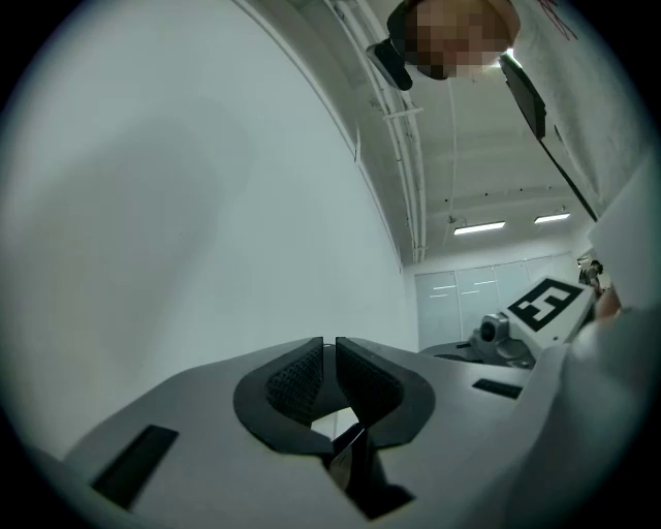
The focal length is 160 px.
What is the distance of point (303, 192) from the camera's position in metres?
0.41

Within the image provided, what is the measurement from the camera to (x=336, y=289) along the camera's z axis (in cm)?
51.4

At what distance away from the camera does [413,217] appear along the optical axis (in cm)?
223.1

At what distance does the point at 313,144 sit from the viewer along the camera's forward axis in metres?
0.49

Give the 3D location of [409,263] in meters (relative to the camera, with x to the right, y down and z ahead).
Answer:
(2.149, 0.003, 3.936)

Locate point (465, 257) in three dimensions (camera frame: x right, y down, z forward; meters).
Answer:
(3.557, -0.160, 3.343)

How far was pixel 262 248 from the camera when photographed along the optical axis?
27.4 centimetres

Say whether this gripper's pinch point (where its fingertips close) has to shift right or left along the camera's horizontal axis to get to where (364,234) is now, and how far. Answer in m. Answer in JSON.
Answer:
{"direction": "right", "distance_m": 0.194}

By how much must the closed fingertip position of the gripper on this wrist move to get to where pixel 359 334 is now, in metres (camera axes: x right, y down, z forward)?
(0.127, 0.264, 0.549)

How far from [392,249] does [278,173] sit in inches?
83.29

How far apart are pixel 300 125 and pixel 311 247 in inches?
16.65

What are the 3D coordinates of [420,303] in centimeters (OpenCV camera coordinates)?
(228.4, 99.0, 353.0)

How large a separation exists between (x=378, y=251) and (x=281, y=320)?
1.06m

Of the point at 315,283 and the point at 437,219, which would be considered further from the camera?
the point at 437,219

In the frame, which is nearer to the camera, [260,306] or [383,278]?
[260,306]

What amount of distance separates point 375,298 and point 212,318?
914mm

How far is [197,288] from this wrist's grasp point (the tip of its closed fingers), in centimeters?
18.8

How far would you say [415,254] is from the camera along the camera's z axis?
11.325 feet

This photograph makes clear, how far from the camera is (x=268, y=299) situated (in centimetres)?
27.0

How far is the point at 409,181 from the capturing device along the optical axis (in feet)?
5.34

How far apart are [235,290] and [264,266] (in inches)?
2.85

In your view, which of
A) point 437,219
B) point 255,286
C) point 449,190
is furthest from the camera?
point 437,219

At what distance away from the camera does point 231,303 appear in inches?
8.15

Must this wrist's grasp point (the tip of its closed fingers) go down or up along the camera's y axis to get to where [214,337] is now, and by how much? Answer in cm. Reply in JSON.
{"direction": "down", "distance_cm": 4.7}

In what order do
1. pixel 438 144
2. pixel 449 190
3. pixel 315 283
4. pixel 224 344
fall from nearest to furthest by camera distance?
pixel 224 344
pixel 315 283
pixel 438 144
pixel 449 190

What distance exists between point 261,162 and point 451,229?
4508 mm

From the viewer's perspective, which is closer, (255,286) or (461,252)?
(255,286)
